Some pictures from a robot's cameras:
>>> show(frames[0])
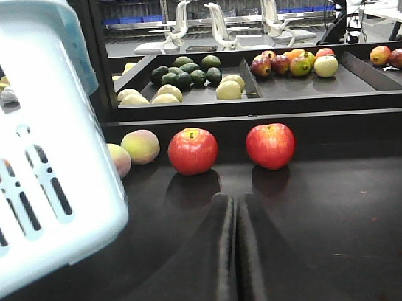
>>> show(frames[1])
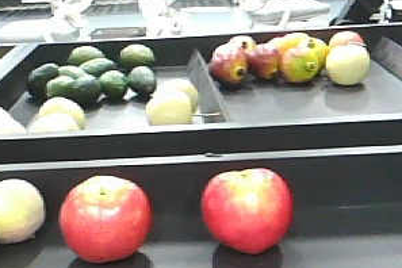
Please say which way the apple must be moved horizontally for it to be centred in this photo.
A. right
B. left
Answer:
A.
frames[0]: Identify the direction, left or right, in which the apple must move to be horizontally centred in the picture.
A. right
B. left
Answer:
B.
